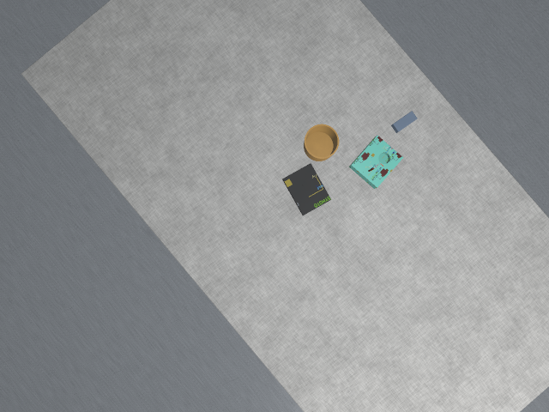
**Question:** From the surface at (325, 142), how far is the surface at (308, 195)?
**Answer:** ~152 mm

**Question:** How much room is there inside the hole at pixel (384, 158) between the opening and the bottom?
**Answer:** ~17 mm

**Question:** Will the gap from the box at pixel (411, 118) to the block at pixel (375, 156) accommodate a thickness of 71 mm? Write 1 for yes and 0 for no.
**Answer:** 0

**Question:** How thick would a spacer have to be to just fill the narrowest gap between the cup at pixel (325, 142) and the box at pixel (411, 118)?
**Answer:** ~160 mm

